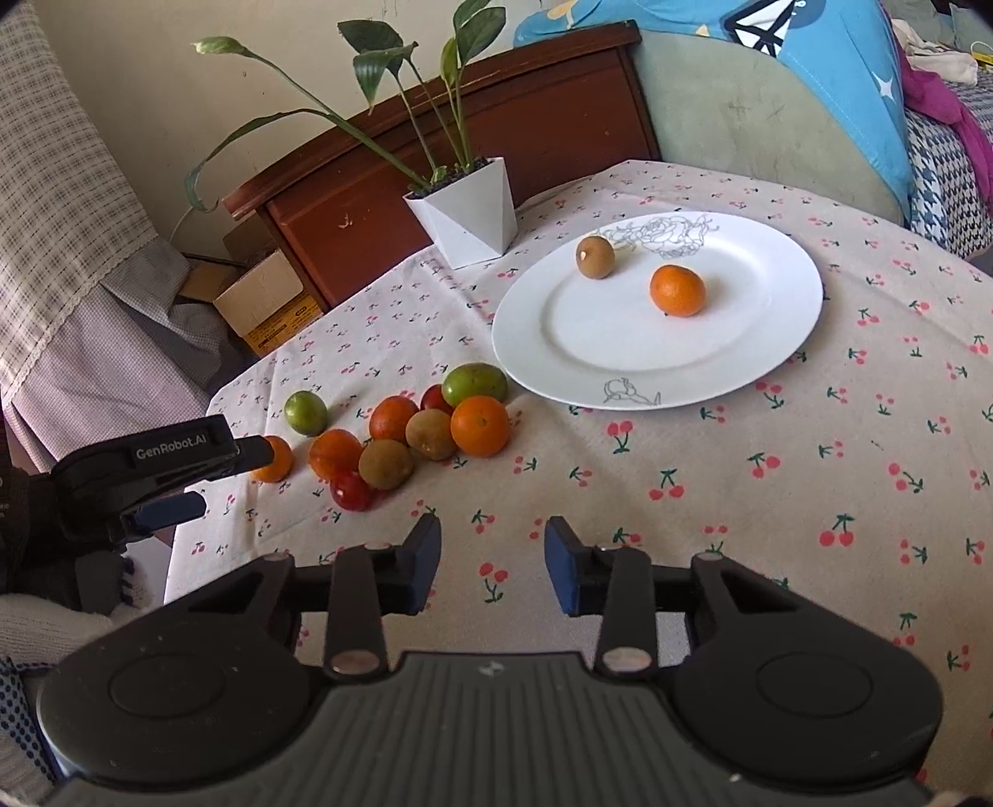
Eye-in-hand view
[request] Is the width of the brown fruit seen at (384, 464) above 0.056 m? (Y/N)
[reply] N
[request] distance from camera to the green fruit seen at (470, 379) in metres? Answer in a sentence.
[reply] It's about 0.246 m away.
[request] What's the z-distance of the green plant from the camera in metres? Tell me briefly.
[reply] 0.330 m or so.
